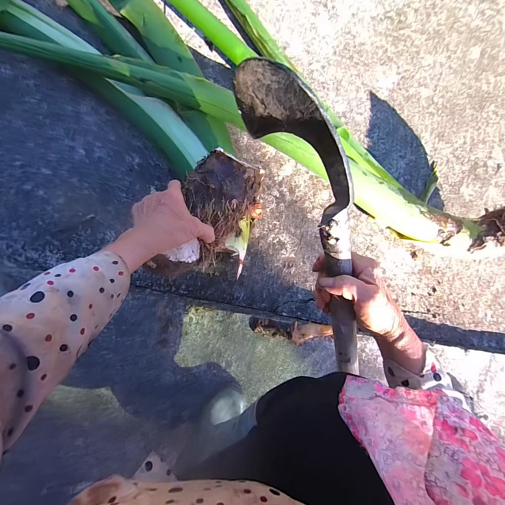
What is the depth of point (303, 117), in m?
0.263
